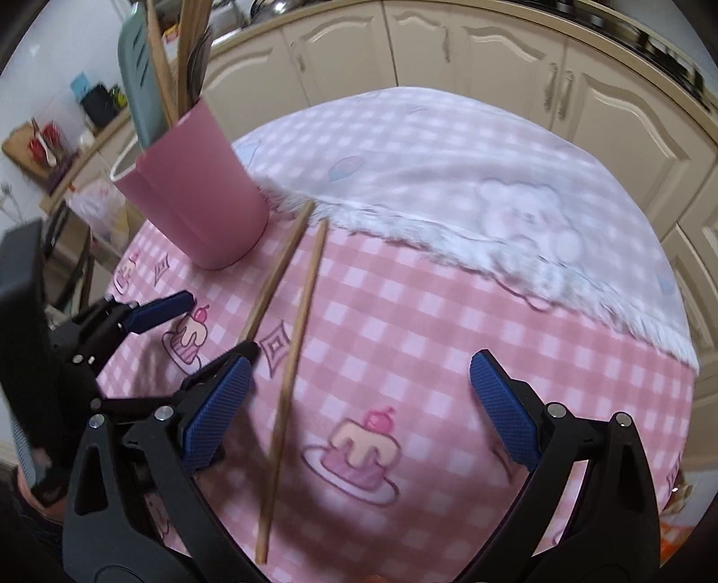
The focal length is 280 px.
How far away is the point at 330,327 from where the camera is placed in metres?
0.155

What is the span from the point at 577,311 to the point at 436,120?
0.662ft

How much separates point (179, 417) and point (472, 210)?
0.190 metres

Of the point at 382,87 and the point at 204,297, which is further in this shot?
the point at 382,87

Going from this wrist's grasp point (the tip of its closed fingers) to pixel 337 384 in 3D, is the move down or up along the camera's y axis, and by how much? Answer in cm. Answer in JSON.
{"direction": "down", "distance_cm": 2.1}

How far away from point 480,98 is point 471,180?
0.784 meters

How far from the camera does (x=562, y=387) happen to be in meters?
0.109

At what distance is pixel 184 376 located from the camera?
0.520ft

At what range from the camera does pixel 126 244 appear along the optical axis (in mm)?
902

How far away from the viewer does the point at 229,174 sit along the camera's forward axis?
0.520ft

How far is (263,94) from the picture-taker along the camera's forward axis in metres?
0.874

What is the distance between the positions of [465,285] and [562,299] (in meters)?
0.061

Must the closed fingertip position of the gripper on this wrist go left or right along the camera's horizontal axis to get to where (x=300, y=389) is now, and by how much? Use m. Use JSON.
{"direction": "left", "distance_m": 0.034}

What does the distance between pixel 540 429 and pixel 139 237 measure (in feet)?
1.276

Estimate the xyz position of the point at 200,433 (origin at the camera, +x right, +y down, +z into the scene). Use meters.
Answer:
(-0.048, 0.047, 0.062)

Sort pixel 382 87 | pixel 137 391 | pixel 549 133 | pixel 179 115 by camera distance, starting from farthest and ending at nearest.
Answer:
pixel 382 87
pixel 549 133
pixel 137 391
pixel 179 115

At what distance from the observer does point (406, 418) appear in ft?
0.406

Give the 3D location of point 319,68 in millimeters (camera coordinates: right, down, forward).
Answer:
(-169, -840, 883)

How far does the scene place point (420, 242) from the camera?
16.3 cm

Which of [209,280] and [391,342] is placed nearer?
[391,342]

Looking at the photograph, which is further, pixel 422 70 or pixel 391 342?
pixel 422 70

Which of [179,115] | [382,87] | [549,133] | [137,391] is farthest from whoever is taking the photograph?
[382,87]

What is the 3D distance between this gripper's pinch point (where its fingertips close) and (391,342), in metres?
0.021

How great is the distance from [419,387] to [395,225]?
98 millimetres

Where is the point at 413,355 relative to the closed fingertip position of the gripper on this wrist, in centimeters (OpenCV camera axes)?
(2.6, 0.5, 0.9)

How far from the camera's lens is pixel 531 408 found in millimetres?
69

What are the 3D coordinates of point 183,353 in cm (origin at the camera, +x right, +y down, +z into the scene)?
(-13.0, 5.6, 16.7)
